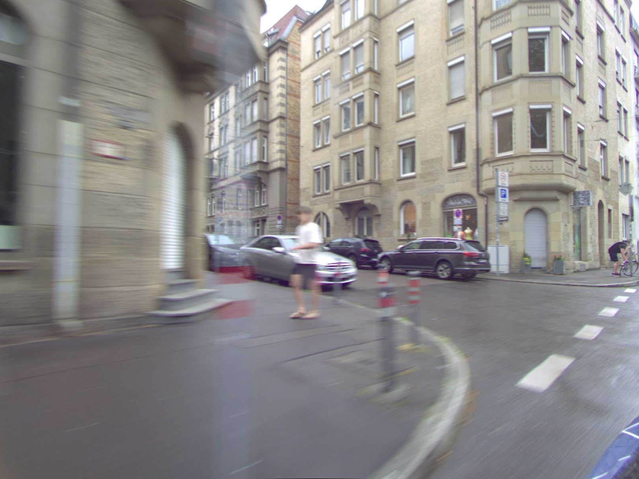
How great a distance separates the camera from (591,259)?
19389 mm

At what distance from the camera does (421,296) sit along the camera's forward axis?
9.38m

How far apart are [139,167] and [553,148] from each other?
16.6m

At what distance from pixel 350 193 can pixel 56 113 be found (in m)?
20.0

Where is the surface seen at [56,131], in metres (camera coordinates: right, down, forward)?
(-3.30, -1.30, 4.94)

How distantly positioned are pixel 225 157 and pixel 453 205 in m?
27.8

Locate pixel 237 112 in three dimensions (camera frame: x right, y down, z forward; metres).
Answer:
(-0.45, -0.67, 2.17)

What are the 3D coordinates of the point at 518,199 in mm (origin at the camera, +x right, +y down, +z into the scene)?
(8651, -1683, 17225)

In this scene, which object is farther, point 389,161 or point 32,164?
point 389,161

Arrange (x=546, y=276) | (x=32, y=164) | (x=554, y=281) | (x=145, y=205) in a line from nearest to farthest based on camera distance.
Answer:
(x=32, y=164) < (x=145, y=205) < (x=554, y=281) < (x=546, y=276)

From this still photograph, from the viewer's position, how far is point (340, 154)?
25.0 metres

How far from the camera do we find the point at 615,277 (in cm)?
1435

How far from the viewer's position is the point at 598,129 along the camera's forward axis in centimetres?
2077

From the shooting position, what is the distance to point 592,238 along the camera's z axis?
19.6m

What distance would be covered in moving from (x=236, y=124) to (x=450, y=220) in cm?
1986

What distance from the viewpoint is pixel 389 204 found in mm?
22844

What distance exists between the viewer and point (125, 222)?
17.9 feet

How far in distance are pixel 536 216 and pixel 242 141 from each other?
18.2m

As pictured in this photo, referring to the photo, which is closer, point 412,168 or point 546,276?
point 546,276

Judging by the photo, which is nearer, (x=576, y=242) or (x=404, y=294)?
(x=404, y=294)

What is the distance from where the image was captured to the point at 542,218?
1736 cm

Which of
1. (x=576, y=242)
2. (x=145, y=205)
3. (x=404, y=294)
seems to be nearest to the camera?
(x=145, y=205)

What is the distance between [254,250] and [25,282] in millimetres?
7862
